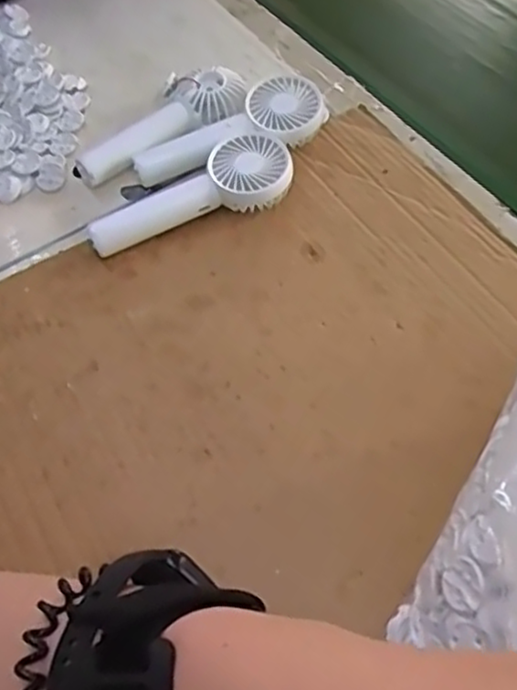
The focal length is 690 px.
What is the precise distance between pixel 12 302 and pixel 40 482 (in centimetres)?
12.8

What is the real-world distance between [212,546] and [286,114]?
29.7 cm

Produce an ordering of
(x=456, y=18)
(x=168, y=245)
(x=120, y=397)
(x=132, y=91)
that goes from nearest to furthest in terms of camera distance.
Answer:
(x=120, y=397) → (x=168, y=245) → (x=132, y=91) → (x=456, y=18)

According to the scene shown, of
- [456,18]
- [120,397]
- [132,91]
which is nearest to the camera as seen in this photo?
[120,397]

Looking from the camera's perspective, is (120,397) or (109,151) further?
(109,151)

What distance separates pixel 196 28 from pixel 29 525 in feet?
1.383

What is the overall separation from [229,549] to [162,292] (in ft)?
0.536

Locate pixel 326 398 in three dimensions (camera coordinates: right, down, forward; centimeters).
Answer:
(4.0, 3.0, 41.0)

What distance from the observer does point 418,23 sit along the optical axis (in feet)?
1.983

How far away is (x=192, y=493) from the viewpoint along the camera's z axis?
15.19 inches

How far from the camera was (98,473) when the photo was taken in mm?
390

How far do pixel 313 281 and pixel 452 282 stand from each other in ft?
0.293

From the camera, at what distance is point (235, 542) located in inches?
14.74

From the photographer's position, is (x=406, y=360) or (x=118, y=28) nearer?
(x=406, y=360)

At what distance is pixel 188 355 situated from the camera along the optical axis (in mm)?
425

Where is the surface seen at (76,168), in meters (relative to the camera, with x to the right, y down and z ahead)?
(-0.134, -0.130, 0.500)

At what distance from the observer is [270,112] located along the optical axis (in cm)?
49.0

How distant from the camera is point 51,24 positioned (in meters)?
0.591

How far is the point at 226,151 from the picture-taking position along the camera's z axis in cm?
47.0

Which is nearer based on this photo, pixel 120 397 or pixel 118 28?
pixel 120 397

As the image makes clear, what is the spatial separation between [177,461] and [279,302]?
11.9 cm

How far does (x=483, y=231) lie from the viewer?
46.4 centimetres

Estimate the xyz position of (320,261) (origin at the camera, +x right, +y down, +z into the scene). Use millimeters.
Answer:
(41, -55, 458)
